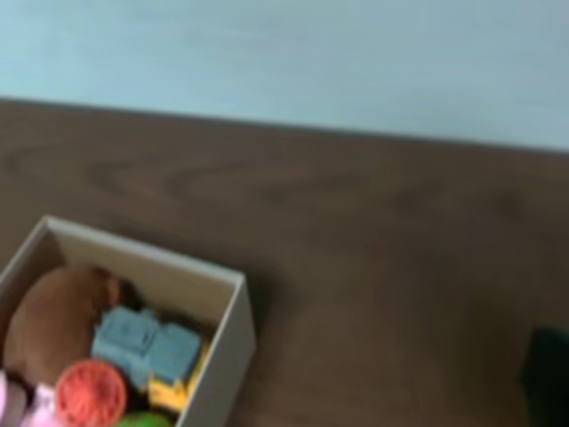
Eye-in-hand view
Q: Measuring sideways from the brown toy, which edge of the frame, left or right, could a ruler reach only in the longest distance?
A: Right
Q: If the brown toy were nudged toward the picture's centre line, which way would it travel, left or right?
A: Right
